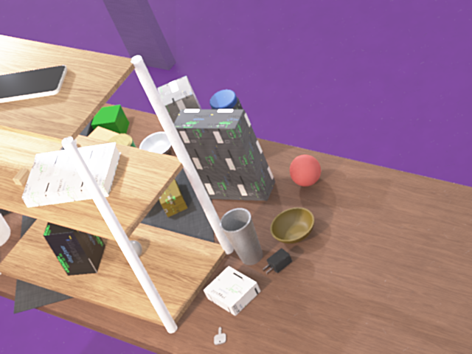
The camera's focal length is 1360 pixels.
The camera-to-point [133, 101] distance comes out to 4.57 metres.
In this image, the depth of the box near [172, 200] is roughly 2.95 metres.
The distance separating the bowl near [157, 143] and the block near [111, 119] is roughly 0.13 metres.
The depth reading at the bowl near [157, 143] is 3.17 metres.
